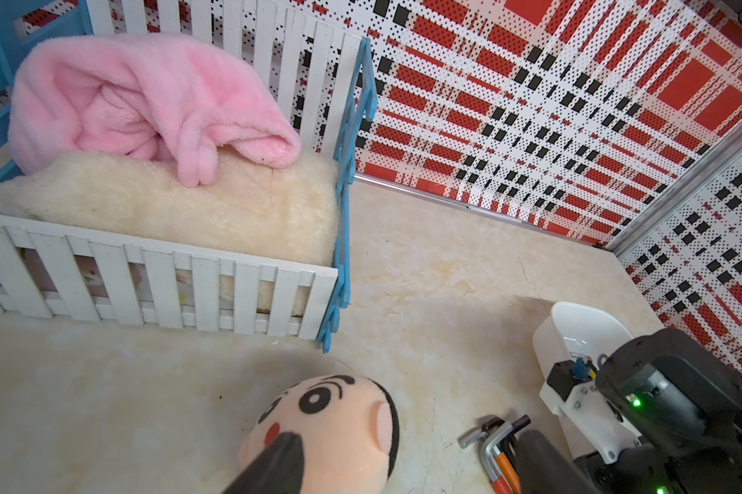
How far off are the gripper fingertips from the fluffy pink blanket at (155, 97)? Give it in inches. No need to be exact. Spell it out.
twelve inches
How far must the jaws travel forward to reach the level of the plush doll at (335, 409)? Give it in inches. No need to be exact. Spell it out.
three inches
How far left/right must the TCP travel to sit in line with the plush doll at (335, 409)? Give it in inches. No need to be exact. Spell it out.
left two inches
